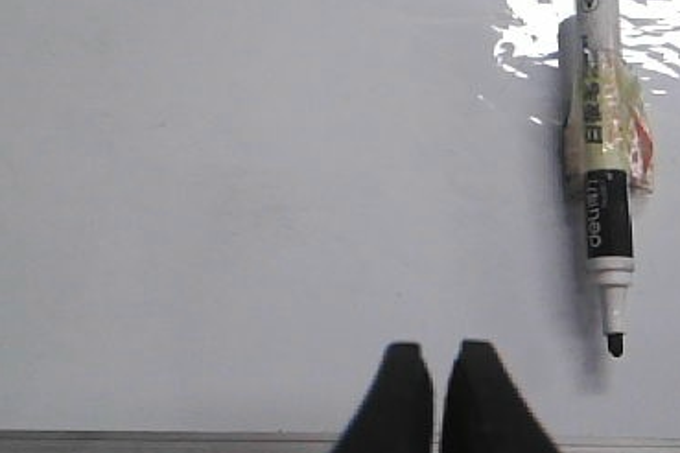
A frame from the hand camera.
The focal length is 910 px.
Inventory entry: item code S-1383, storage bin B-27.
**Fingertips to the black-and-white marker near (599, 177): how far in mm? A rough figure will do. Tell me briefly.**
My estimate: 176 mm.

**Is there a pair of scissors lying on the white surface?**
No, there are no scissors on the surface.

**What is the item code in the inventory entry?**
S-1383

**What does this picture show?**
An uncapped black-tipped marker with something taped to it is at the right of a plain white surface, with the two dark fingers of a gripper at the bottom edge.

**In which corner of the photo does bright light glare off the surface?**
The top right corner

